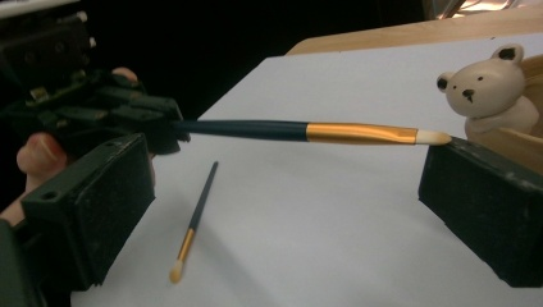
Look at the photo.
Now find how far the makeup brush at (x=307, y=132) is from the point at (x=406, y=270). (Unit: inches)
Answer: I get 5.2 in.
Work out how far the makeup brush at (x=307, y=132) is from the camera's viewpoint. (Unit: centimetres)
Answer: The camera is 9.5 cm from the makeup brush at (x=307, y=132).
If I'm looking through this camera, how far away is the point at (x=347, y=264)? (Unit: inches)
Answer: 7.6 in, roughly.
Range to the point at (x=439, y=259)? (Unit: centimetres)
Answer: Approximately 16.8 cm.
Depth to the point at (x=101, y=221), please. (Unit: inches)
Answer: The camera is 2.5 in from the point at (x=101, y=221).
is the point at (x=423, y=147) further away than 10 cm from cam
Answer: Yes
